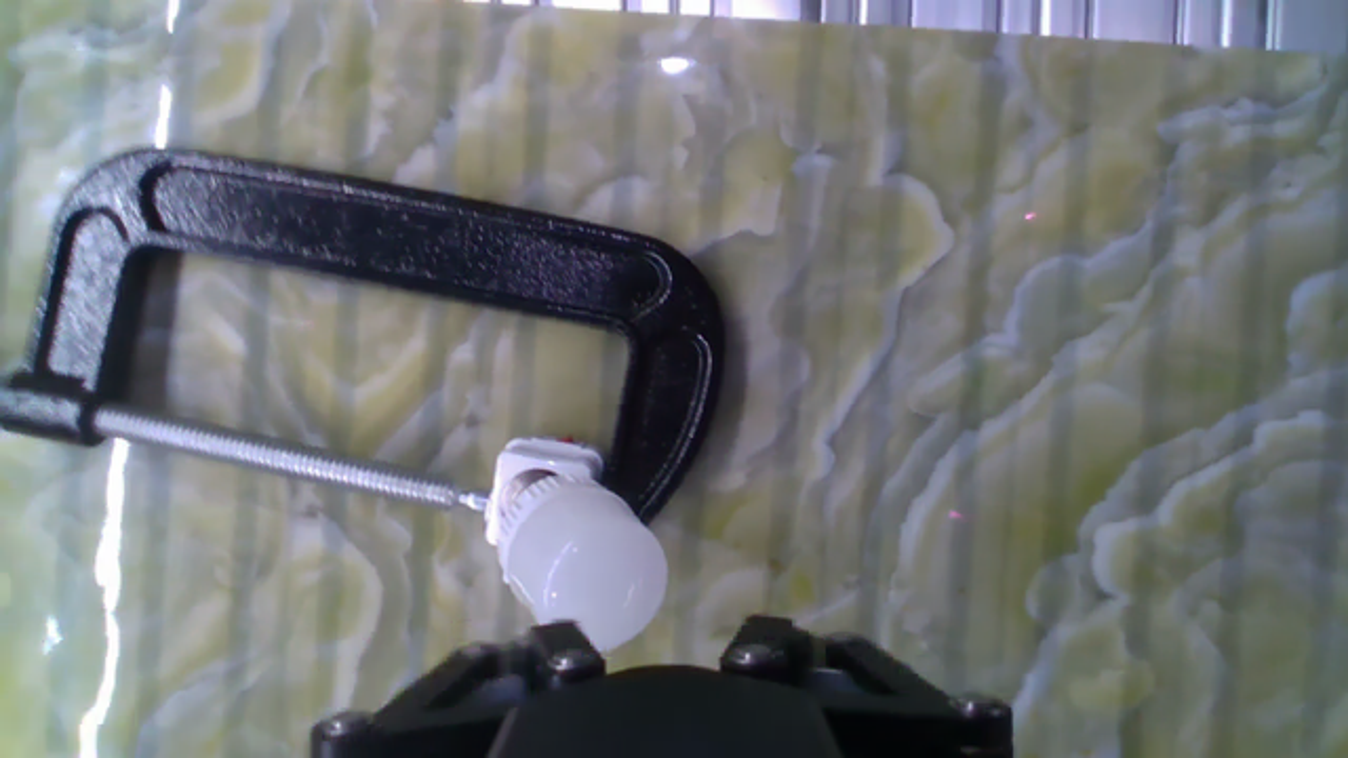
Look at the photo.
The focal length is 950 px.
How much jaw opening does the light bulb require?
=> around 65 millimeters
